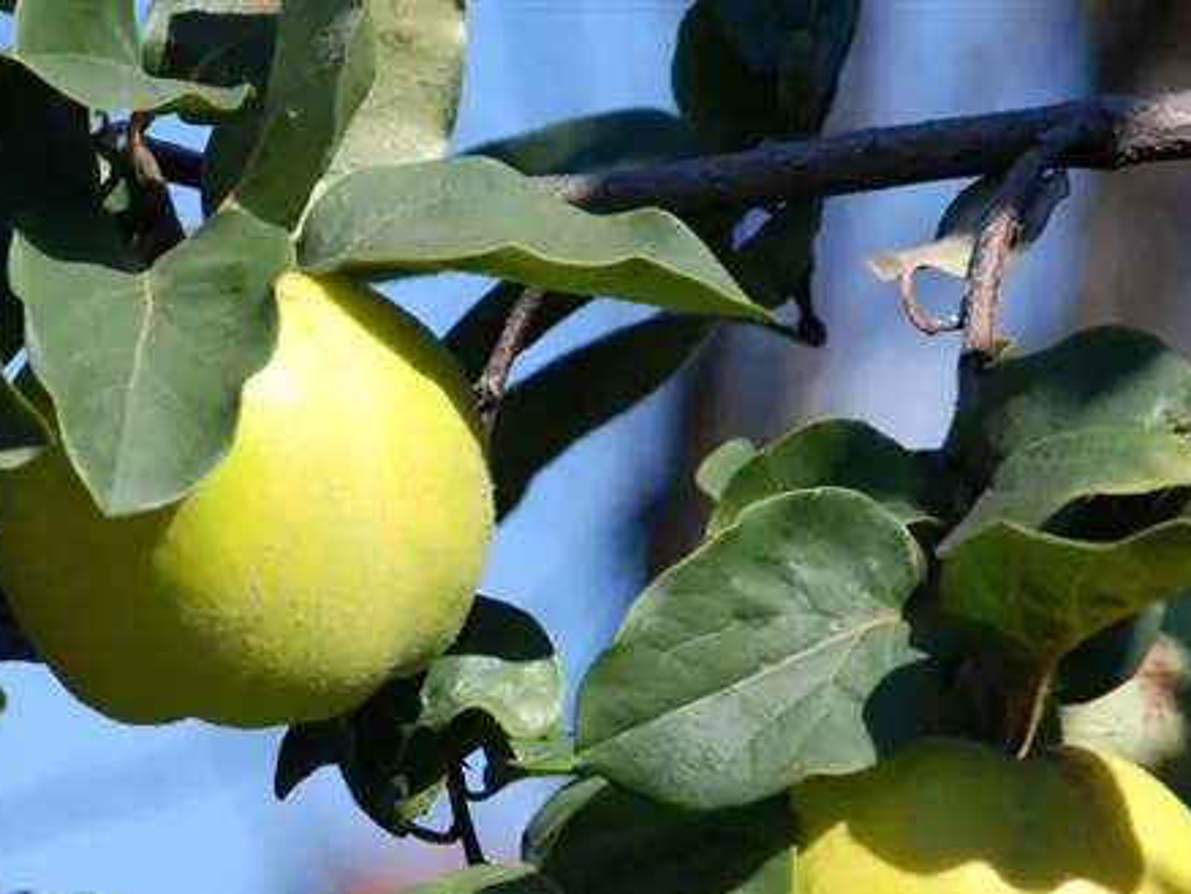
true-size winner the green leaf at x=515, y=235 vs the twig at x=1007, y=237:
The green leaf
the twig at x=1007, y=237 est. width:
0.006 metres
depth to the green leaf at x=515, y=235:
0.673 metres
